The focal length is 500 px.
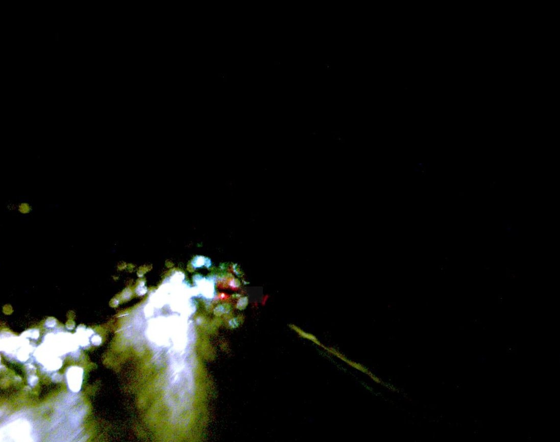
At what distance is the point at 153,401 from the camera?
636 centimetres

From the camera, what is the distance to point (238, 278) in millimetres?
26807

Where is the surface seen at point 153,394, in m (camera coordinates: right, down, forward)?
(-1.77, 2.41, 6.62)

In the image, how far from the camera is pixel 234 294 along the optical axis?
26701 millimetres

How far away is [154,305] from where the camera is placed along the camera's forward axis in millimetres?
28907

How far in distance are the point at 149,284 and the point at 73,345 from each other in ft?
105

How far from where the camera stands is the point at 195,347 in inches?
464

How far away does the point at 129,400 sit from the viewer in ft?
20.4

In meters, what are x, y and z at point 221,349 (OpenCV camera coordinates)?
(-1.34, 2.97, 11.27)

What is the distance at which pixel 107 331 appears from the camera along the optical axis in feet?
31.0

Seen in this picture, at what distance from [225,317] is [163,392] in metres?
20.0

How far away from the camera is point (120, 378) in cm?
780

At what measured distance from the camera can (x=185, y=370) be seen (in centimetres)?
864

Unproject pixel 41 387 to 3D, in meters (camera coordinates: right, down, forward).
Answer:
(-4.23, 2.90, 8.16)

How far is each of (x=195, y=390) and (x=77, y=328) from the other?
10.1 feet
